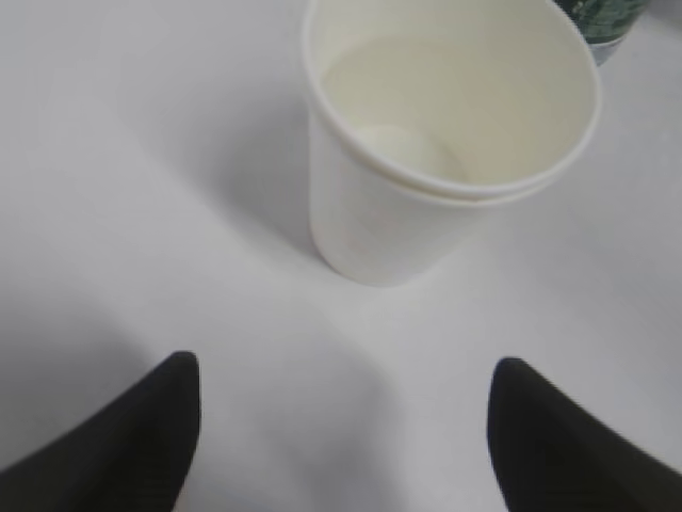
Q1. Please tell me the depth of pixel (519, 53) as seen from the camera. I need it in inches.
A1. 5.5 in.

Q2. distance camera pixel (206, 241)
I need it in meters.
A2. 0.185 m.

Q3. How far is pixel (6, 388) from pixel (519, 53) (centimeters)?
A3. 17.3 cm.

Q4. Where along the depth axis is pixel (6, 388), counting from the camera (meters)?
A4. 0.155 m.

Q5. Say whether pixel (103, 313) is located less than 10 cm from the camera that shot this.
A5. No.

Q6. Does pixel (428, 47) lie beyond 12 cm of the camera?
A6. Yes.

